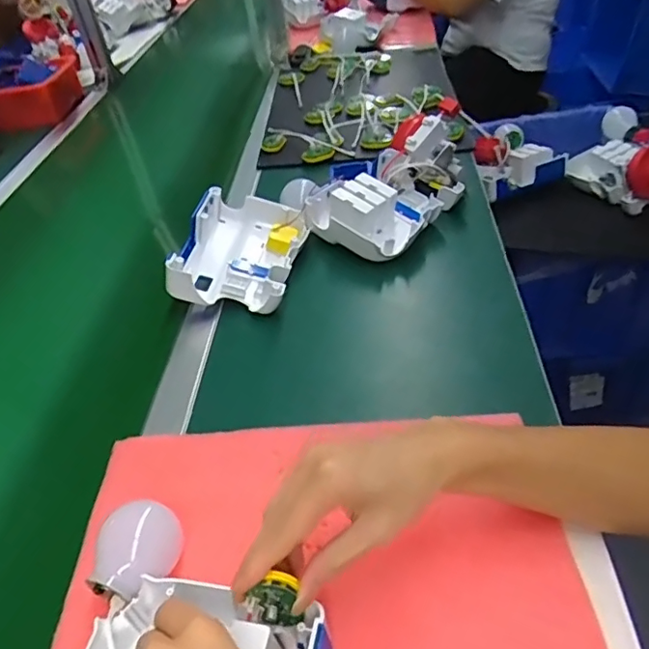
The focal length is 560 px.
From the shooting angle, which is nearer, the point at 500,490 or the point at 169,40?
the point at 500,490

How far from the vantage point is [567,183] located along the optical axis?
1.041 meters

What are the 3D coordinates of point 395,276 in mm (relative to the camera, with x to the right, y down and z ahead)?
(88, -59, 686)

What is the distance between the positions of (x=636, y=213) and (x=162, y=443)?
0.965 meters

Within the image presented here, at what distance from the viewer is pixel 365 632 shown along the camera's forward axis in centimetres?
38.6

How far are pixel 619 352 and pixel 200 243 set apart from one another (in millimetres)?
1011

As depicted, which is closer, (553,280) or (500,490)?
(500,490)

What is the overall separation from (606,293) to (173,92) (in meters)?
1.013

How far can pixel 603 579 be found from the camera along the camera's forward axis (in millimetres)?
371

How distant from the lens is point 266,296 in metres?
0.624

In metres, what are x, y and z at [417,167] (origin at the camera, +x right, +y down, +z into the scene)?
(0.128, -0.216, 0.763)

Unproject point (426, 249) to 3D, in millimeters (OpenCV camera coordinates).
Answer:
(128, -94, 700)

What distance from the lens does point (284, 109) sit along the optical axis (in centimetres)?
105.4

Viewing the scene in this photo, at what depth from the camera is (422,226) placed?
696mm

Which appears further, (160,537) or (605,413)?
(605,413)

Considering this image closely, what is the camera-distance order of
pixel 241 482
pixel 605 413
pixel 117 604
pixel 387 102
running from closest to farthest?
pixel 117 604 → pixel 241 482 → pixel 387 102 → pixel 605 413

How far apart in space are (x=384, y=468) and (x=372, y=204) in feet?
1.347

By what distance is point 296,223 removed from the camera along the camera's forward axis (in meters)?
0.713

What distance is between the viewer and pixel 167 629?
0.303m

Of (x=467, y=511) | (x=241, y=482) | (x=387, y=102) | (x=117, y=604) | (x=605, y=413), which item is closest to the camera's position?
(x=117, y=604)

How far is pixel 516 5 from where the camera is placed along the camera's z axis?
1578 millimetres

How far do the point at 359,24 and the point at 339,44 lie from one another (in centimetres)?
11.5

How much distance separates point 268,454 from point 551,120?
4.035 ft
